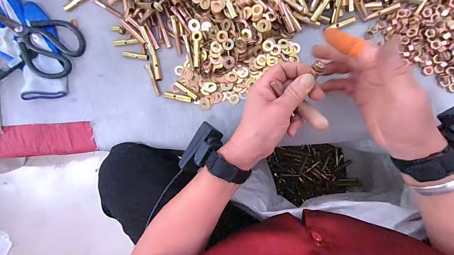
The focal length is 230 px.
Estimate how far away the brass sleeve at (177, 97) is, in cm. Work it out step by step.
Endpoints: (163, 94), (192, 100)
Real span: about 4.6 cm
Apparent span = sqrt((192 - 163)^2 + (100 - 94)^2) = 30 px
Distance = focal length * real span / apparent span = 230 * 4.6 / 30 = 35.3 cm
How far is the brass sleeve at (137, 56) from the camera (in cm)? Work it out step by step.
Endpoints: (122, 53), (148, 58)
Real span: about 4.4 cm
Apparent span = sqrt((148 - 122)^2 + (58 - 53)^2) = 26 px
Distance = focal length * real span / apparent span = 230 * 4.4 / 26 = 38.9 cm
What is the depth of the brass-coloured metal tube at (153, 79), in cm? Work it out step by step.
Endpoints: (146, 63), (159, 96)
Real span: about 5.6 cm
Apparent span = sqrt((159 - 146)^2 + (96 - 63)^2) = 35 px
Distance = focal length * real span / apparent span = 230 * 5.6 / 35 = 36.8 cm
